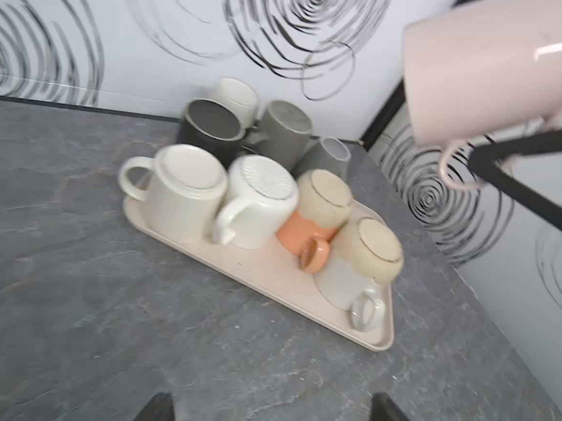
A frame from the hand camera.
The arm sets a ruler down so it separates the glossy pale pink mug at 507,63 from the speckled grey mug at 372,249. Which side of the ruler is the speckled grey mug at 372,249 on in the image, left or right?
left
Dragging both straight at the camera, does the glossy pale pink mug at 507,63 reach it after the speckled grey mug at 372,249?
no
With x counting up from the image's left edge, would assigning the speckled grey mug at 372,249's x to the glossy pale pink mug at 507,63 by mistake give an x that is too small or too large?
too small
